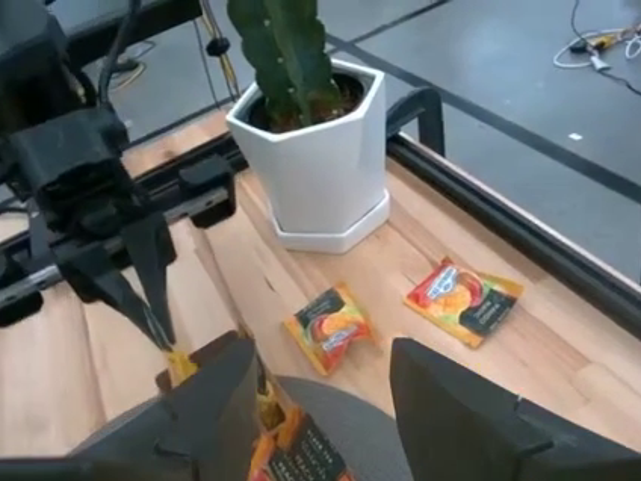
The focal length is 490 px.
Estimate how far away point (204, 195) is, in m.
0.34
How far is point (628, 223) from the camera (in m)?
1.46
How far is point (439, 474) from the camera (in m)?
0.08
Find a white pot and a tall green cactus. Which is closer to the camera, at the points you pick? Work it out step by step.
White pot: pixel (315, 164), depth ≈ 41.5 cm
Tall green cactus: pixel (278, 24), depth ≈ 36.8 cm
Compare the depths: 36.8 < 41.5
Closer to the camera: tall green cactus
